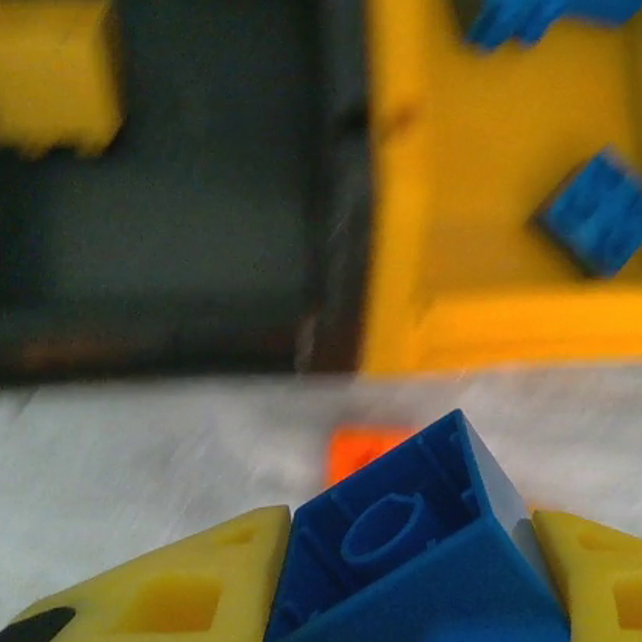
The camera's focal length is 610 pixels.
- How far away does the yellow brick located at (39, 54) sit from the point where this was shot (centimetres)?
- About 15.7 cm.
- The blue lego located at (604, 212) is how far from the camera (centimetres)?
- I'd say 19.9 cm.
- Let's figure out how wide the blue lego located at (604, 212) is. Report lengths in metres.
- I'd estimate 0.033 m.
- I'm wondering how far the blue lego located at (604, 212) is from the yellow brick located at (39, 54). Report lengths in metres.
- 0.170 m
